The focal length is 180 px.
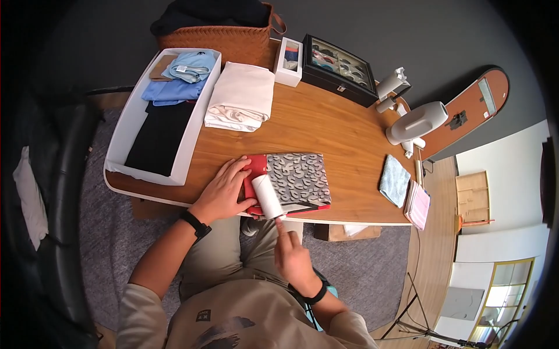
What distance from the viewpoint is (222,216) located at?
39.3 cm

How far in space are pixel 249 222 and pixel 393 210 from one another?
2.572ft

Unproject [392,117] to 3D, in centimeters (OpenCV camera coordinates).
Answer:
(57.4, -34.0, 74.6)

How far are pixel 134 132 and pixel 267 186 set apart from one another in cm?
40.3

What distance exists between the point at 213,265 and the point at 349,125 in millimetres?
686

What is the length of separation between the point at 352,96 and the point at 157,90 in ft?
2.297

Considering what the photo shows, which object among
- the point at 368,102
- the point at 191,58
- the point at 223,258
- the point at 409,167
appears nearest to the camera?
the point at 191,58

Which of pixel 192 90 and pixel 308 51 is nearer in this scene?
pixel 192 90

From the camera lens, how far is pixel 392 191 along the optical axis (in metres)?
0.608

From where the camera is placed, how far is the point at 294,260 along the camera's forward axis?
0.356 metres

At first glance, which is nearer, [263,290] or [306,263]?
[306,263]

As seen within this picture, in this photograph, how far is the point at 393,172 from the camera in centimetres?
62.9

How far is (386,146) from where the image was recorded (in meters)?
0.672

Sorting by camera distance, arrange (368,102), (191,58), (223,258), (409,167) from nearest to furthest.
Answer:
(191,58), (223,258), (368,102), (409,167)

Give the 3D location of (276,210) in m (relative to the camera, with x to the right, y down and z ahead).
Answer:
(-0.012, 0.063, 0.413)

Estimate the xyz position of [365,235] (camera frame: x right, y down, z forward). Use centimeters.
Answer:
(63.2, 39.0, 119.3)

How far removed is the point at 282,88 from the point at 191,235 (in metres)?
0.525

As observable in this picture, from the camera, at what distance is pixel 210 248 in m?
0.506

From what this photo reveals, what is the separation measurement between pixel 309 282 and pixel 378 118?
0.738 meters

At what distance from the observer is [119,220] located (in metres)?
0.856

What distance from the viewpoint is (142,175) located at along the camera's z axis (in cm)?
33.9

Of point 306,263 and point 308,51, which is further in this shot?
point 308,51

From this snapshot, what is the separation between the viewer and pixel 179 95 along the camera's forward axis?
0.356 meters
